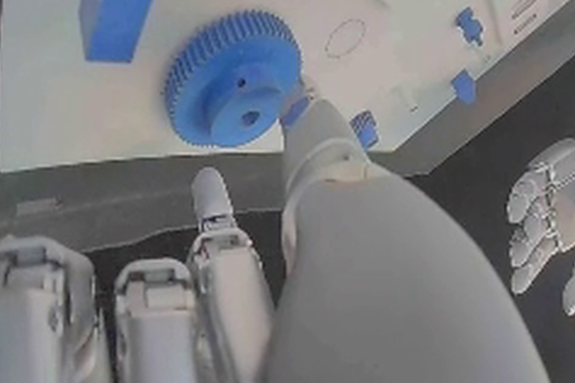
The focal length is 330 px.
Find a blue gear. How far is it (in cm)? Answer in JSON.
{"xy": [231, 78], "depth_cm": 11.8}
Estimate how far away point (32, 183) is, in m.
0.12
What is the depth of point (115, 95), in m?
0.11
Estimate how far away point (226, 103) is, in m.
0.12
